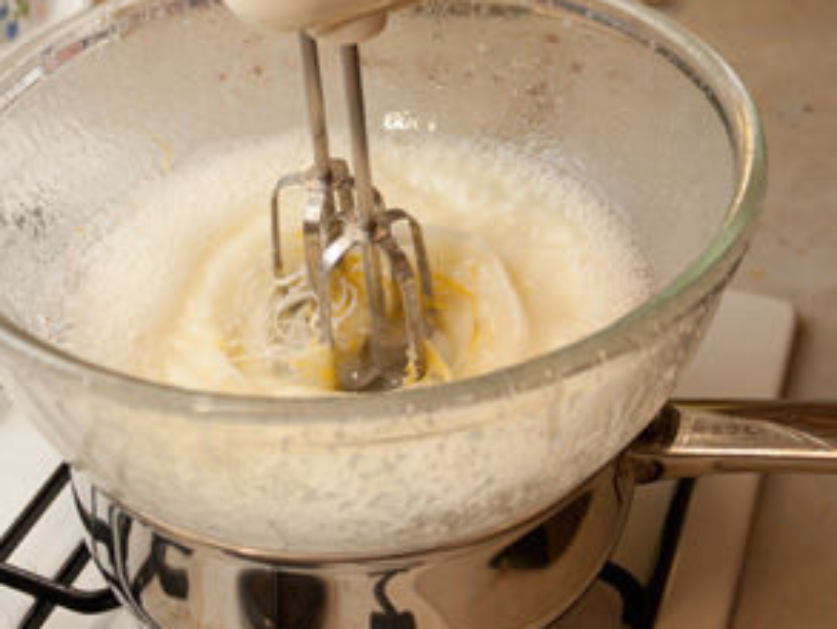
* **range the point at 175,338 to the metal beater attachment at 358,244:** 7.4 cm
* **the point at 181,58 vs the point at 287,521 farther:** The point at 181,58
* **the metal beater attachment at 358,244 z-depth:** 67.0 cm
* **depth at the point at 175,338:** 69.4 cm
